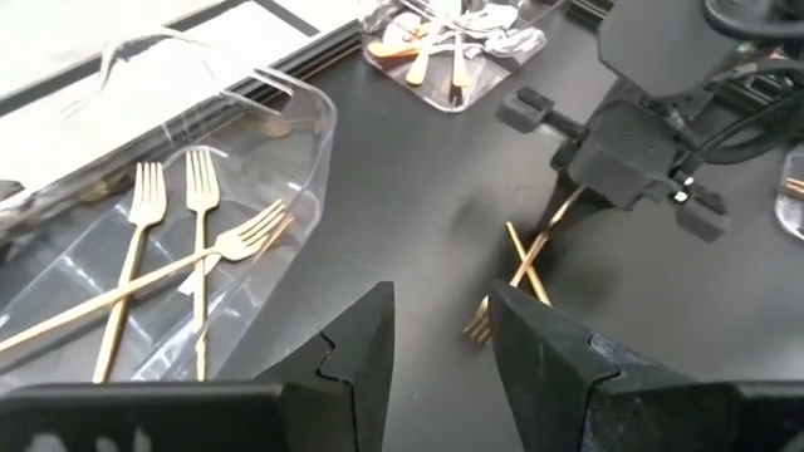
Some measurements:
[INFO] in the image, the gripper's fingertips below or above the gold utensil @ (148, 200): below
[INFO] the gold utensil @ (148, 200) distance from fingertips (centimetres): 31.0
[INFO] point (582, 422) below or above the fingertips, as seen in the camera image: below
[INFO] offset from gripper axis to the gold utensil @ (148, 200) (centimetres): 21.8 left and 3.3 down
